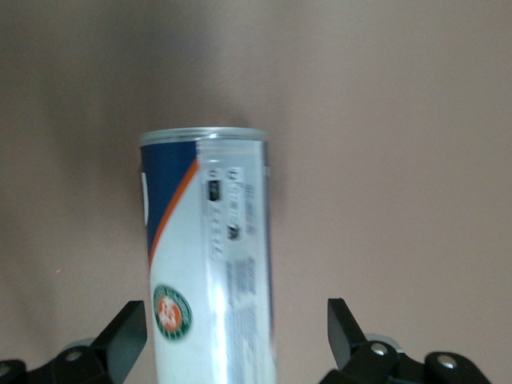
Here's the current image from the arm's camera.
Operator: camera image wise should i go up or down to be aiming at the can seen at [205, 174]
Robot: Up
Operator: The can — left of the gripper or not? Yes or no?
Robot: Yes
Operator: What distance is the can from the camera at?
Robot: 14.1 centimetres
